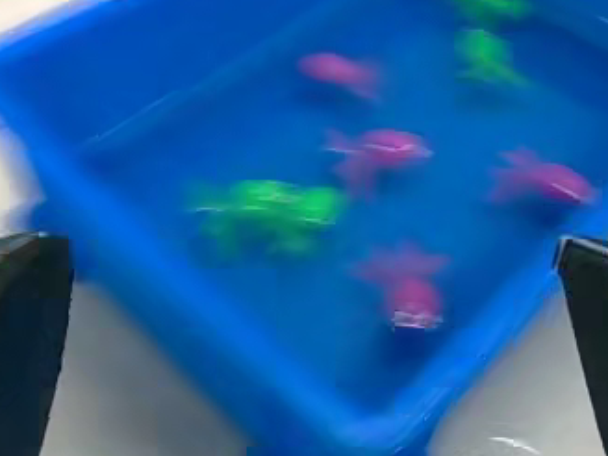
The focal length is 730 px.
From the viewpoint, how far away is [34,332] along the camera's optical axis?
80 mm

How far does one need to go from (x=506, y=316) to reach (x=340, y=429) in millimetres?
57

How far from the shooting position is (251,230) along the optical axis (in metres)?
0.262

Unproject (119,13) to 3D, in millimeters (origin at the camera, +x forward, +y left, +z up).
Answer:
(264, 66, 76)

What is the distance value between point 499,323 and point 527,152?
12.9 cm

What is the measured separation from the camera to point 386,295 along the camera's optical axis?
0.813ft

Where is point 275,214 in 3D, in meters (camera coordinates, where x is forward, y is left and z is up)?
(0.265, 0.011, 0.005)

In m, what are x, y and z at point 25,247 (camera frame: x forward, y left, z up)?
(0.081, 0.032, -0.002)

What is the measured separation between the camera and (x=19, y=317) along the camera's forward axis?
0.245 ft

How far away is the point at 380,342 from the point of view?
0.238 m

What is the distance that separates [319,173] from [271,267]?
0.164ft

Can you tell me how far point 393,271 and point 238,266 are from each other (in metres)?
0.054

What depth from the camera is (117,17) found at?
0.865 feet

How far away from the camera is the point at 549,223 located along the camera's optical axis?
0.904 feet

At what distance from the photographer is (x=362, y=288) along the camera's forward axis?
24.9 centimetres

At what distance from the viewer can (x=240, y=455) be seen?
224 millimetres
